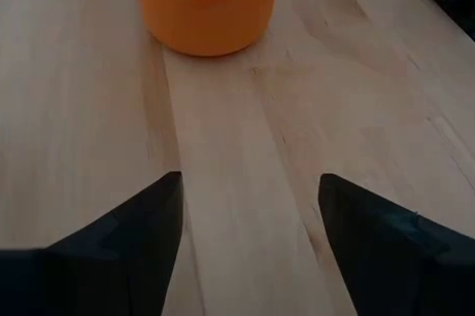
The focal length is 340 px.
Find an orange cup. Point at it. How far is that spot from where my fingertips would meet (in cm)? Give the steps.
Where the fingertips would meet: at (259, 192), depth ≈ 11.0 cm
Orange cup: at (206, 21), depth ≈ 16.6 cm
Ahead = object depth − fingertip depth = 16.6 − 11.0 = 5.6 cm
Right of the fingertips ≈ -2.1 cm
Down from the fingertips ≈ -7.6 cm
Total distance = √(ahead² + right² + down²) = √(5.6² + (-2.1)² + (-7.6)²) = 9.7 cm
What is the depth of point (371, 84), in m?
0.19
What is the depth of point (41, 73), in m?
0.18
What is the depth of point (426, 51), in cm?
20.4
